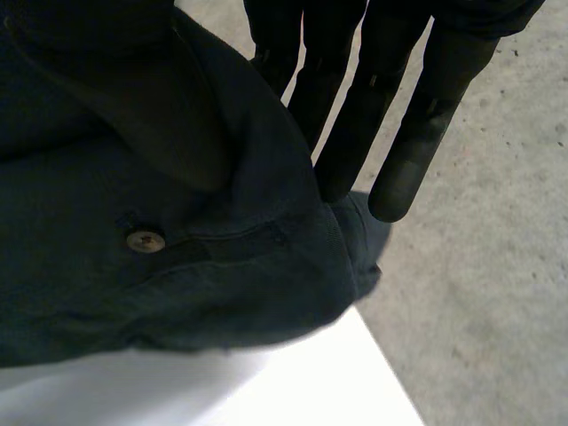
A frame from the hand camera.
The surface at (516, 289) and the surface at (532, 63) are 32.3 centimeters apart.
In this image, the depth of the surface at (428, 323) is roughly 56.2 centimeters.
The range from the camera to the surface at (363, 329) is 59.0 centimeters.
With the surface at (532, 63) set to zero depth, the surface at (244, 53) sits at 26.9 centimeters.
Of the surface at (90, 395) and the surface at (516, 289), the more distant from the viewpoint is the surface at (516, 289).
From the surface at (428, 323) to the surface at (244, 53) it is 64.4 centimeters.
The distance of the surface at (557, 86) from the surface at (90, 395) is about 65.9 centimeters.
